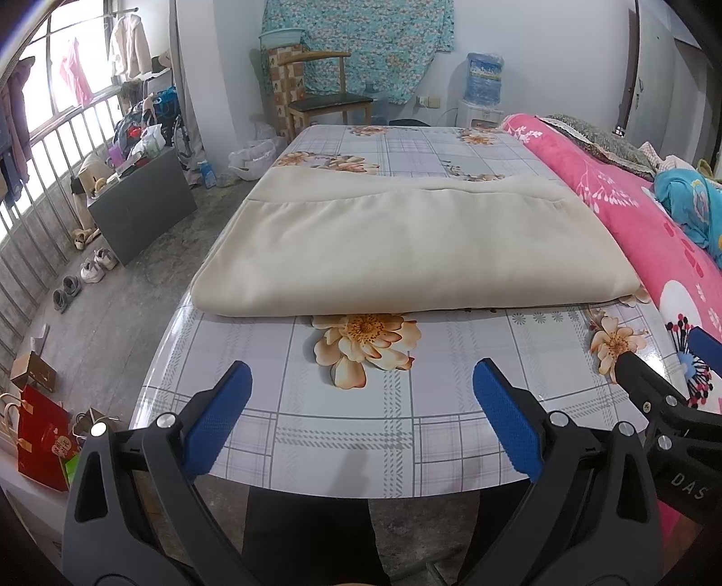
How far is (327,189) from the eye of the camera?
329mm

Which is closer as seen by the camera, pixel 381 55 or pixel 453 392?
pixel 453 392

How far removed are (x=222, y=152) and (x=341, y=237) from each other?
1711 mm

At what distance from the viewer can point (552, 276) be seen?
22.0 cm

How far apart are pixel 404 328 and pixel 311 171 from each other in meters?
0.262

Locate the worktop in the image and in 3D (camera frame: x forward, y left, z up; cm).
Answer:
(361, 432), at (17.8, 0.1, -10.4)

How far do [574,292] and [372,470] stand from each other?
9.85 inches

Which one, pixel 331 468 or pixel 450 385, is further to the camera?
pixel 450 385

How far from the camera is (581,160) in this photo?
453 mm

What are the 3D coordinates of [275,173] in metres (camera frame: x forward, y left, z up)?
(0.362, 0.126, 0.164)

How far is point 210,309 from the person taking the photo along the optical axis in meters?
0.235

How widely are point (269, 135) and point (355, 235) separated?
70.02 inches

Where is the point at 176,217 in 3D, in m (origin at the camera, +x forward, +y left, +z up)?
(1.238, 1.024, 0.385)

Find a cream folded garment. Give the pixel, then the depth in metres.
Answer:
[406,252], 0.237 metres

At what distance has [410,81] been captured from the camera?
1.546m

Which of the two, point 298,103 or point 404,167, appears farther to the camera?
point 298,103

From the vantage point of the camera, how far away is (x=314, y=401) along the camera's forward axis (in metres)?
0.195

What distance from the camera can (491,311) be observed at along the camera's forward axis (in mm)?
243

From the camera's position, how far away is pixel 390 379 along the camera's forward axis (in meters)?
0.206
